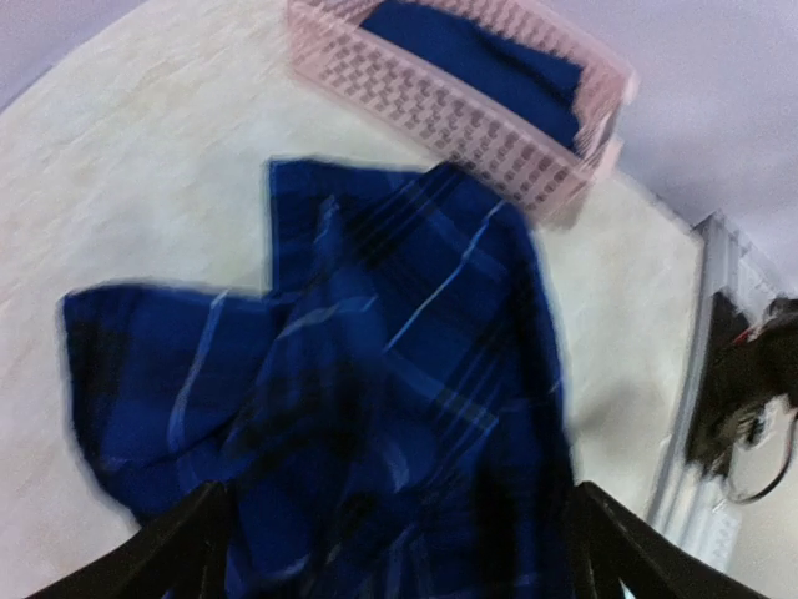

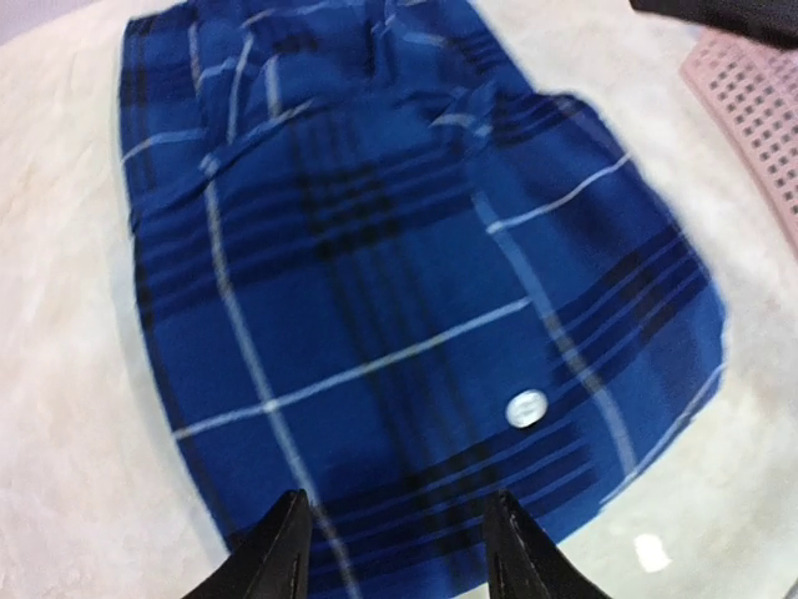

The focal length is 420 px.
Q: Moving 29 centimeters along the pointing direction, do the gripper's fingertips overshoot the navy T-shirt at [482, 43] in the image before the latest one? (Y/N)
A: N
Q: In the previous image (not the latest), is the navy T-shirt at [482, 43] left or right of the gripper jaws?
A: right
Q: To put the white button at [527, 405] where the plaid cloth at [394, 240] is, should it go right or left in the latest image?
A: left
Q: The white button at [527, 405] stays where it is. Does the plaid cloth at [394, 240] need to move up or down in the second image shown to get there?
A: down
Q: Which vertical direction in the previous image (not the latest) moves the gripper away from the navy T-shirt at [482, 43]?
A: down
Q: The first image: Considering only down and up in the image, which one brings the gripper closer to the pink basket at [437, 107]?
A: up
